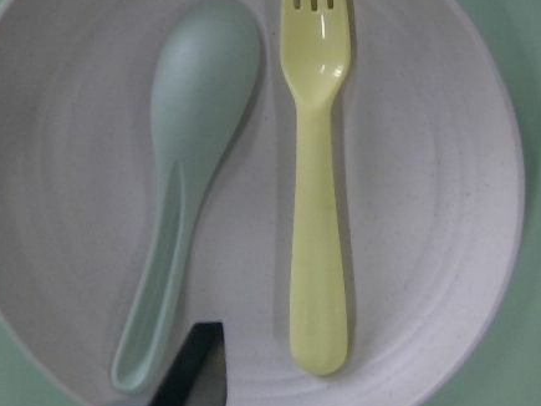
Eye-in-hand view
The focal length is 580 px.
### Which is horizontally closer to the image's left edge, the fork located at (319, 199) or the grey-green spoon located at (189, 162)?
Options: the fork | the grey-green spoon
the grey-green spoon

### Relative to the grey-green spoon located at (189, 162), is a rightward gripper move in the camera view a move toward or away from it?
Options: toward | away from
away from

